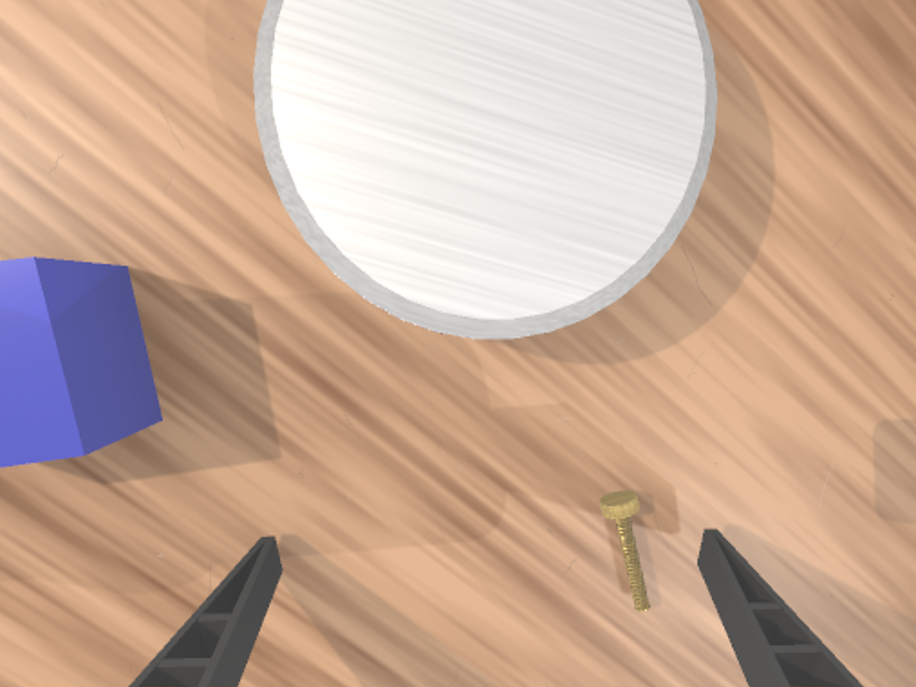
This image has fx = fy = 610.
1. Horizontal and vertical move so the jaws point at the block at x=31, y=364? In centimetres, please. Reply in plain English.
The offset is 8.2 cm to the left and 5.9 cm up.
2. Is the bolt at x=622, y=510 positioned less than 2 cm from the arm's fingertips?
no
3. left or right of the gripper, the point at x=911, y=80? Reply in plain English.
Hmm, right.
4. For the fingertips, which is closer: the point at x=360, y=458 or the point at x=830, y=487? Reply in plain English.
The point at x=360, y=458 — that one's closer.
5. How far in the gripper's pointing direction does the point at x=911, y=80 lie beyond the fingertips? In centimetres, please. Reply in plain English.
Approximately 5.1 cm.
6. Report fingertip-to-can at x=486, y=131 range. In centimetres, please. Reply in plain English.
Roughly 9.6 cm.
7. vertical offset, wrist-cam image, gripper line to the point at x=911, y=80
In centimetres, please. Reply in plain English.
The point at x=911, y=80 is 10.3 cm up.
